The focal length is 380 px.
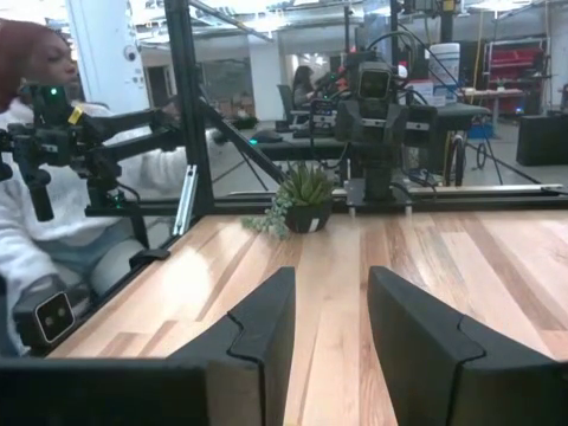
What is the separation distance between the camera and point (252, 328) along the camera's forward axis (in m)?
0.07

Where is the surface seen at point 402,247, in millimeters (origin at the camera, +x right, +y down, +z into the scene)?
(183, 54, 586)

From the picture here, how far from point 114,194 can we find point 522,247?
2.634 feet

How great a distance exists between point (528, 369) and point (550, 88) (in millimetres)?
5409

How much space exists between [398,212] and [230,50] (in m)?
4.01

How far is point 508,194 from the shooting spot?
0.75 metres

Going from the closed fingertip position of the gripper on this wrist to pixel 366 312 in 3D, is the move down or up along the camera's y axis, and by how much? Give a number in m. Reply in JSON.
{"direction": "down", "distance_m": 0.093}

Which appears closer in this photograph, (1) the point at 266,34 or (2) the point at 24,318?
(2) the point at 24,318

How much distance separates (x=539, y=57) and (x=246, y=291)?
201.39 inches

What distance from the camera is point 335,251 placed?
59.1cm

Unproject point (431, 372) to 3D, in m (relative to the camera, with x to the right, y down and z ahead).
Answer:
(0.026, 0.028, 0.067)

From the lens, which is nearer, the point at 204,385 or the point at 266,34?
the point at 204,385

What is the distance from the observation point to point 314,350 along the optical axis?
14.82 inches

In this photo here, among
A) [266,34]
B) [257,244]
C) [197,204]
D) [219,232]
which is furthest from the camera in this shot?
[266,34]

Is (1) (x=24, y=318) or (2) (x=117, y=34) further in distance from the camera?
(2) (x=117, y=34)

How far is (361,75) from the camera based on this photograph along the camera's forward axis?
562 millimetres

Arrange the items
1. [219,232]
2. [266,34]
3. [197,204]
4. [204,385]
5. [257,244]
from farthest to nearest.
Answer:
[266,34]
[197,204]
[219,232]
[257,244]
[204,385]

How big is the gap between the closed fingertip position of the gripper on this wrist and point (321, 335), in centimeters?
31.0

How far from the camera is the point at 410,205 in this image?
28.22 inches

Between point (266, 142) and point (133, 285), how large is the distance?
846 millimetres

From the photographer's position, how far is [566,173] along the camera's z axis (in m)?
3.77

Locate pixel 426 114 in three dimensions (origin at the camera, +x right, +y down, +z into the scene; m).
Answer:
(0.212, -0.147, 0.566)

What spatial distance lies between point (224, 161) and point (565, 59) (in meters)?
4.88

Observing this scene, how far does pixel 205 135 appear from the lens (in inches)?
30.31

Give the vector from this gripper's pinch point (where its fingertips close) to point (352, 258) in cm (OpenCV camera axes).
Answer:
(8.6, 4.8, 45.5)

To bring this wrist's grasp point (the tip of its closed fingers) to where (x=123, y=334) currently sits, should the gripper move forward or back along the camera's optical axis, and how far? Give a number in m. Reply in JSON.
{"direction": "forward", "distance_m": 0.318}

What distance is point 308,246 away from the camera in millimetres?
619
